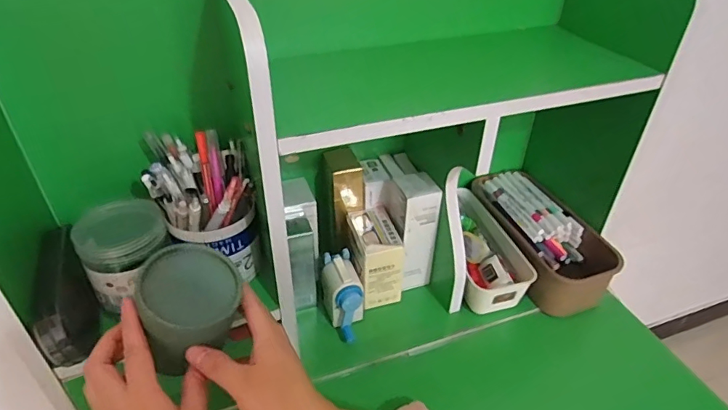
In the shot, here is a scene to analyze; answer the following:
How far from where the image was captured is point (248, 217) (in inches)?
20.32

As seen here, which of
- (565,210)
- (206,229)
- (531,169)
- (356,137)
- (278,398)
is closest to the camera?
(278,398)

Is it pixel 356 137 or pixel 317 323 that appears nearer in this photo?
pixel 356 137

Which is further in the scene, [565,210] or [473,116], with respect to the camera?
[565,210]

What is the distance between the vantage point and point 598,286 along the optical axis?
61.8 centimetres

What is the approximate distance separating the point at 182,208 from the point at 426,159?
329 mm

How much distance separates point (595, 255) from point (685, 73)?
1.03 m

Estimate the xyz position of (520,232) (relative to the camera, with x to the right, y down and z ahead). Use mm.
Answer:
(219, 38, 675)

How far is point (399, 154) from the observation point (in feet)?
2.21

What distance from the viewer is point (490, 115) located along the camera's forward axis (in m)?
0.47

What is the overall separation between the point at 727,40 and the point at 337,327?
3.972ft

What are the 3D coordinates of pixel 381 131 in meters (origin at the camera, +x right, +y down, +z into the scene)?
(0.015, -0.066, 0.435)

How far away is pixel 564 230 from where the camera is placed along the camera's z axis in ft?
2.24

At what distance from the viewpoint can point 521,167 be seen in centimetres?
77.7

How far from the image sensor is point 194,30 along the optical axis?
0.50 meters

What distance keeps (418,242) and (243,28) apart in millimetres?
371

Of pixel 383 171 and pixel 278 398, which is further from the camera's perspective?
pixel 383 171

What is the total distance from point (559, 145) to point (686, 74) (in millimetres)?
946

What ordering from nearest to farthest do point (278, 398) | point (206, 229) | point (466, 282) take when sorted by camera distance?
point (278, 398) → point (206, 229) → point (466, 282)

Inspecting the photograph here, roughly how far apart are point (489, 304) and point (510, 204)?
0.17 meters

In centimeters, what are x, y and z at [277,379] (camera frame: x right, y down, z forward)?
(-6.8, 13.6, 37.7)

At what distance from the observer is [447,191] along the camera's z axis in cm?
58.5

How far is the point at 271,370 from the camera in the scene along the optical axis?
379mm
